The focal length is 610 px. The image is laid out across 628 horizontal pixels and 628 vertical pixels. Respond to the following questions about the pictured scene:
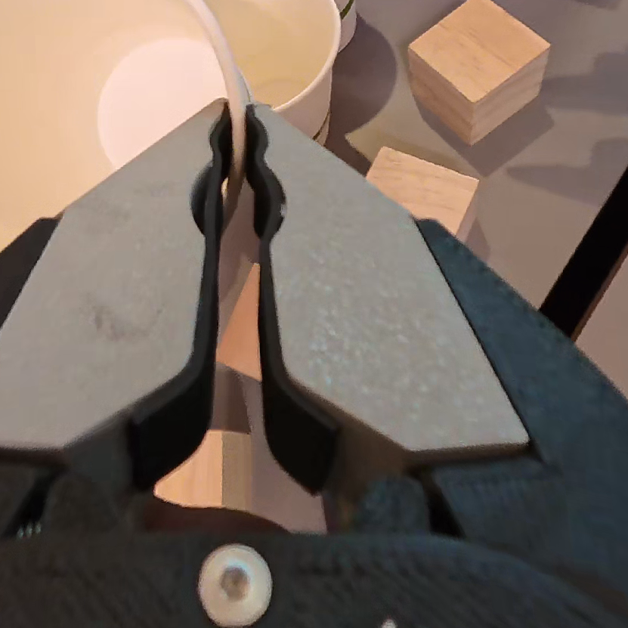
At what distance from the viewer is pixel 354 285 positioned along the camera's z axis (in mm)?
86

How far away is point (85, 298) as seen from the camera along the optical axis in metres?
0.080

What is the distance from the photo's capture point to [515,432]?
0.242 ft

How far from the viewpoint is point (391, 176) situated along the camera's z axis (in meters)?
0.305

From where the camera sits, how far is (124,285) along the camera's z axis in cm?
8.2
